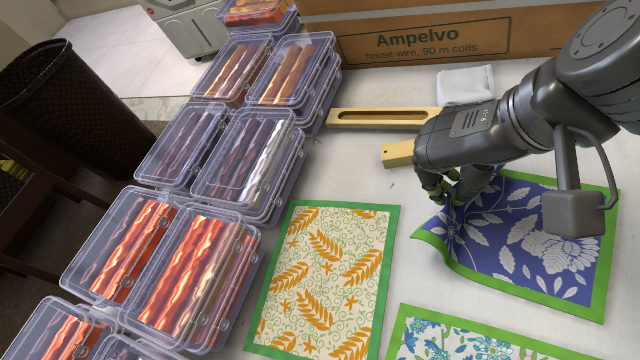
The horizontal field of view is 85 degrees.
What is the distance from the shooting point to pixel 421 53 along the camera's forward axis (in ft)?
1.981

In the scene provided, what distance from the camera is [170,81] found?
253.8 cm

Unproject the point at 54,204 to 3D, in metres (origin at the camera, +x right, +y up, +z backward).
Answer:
(-1.666, -0.154, -2.180)

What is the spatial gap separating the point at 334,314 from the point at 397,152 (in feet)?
0.792

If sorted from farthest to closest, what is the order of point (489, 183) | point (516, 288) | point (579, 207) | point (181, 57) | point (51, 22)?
point (51, 22) > point (181, 57) > point (489, 183) > point (516, 288) > point (579, 207)

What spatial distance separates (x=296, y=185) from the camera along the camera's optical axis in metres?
0.575

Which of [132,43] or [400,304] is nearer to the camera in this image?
[400,304]

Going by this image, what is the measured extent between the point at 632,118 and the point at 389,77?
1.503 feet

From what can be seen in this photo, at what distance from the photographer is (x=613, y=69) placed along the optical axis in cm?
19.0

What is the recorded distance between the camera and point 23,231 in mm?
2050

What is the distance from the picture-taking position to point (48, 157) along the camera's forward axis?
7.117 feet

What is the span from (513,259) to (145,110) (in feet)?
8.406

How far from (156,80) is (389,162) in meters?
2.604

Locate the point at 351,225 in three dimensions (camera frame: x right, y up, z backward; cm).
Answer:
(4.5, -6.5, -49.6)

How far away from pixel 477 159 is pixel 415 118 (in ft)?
0.854

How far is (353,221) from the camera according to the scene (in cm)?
49.8

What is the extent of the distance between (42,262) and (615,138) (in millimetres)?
2462

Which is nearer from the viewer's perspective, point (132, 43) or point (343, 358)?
point (343, 358)

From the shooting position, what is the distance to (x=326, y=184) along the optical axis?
0.554 metres

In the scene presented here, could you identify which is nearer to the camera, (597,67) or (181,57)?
(597,67)

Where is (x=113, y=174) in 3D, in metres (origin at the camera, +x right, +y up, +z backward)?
(-1.171, 0.031, -1.970)

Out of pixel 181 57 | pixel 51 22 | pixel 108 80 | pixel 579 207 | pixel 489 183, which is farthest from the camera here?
pixel 51 22

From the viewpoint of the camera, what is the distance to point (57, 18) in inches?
167.69
